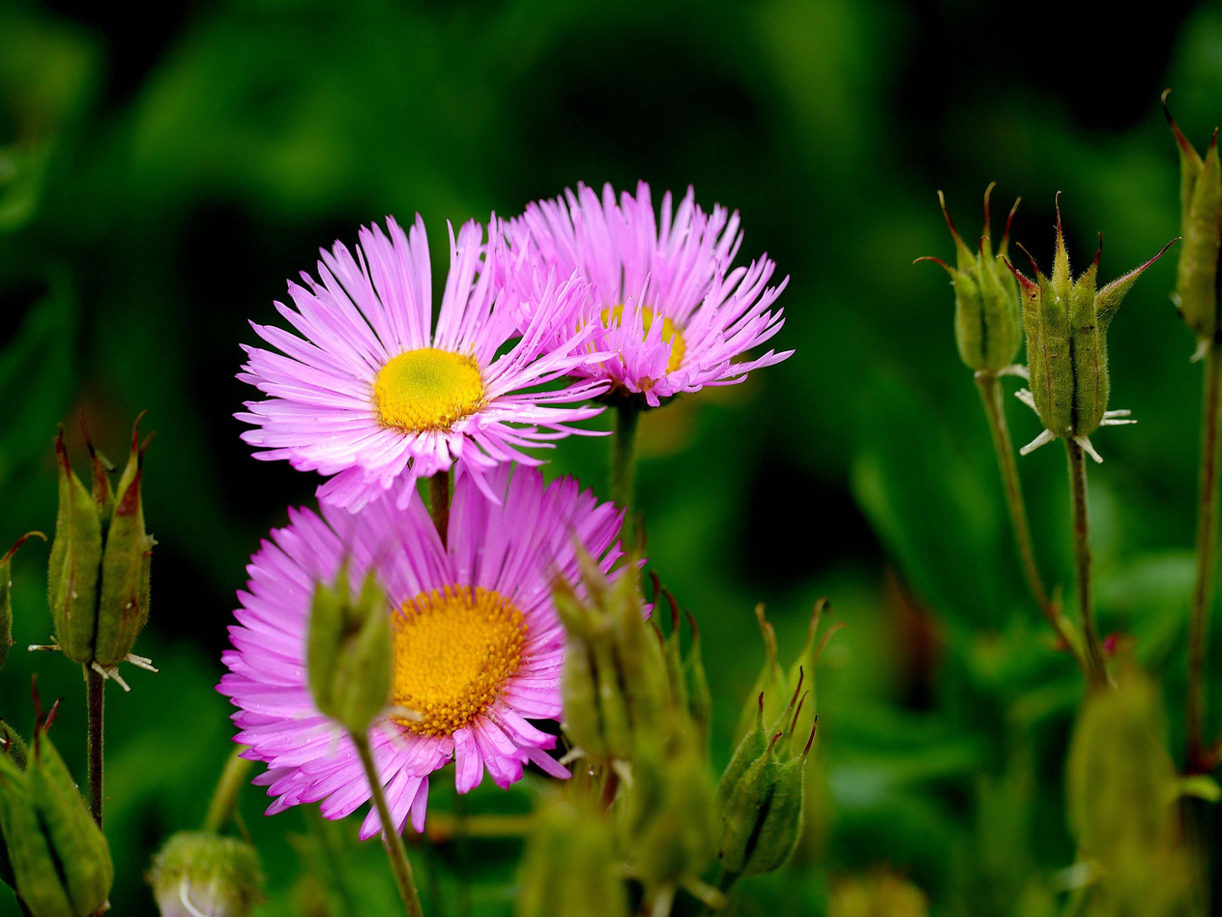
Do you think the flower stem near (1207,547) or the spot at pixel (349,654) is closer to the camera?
The spot at pixel (349,654).
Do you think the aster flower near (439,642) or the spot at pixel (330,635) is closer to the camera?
The spot at pixel (330,635).
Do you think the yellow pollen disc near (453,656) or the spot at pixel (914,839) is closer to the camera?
The yellow pollen disc near (453,656).
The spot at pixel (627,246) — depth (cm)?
18.4 cm.
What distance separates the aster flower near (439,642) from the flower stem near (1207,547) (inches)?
2.9 in.
